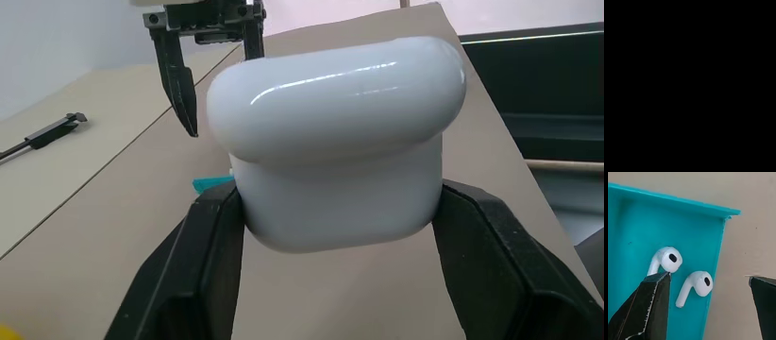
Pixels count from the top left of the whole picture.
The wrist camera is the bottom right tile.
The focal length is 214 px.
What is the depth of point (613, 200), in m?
0.114
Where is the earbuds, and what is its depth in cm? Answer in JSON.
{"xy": [697, 283], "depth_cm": 13.5}
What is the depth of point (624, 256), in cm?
13.5
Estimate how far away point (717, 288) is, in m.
0.145
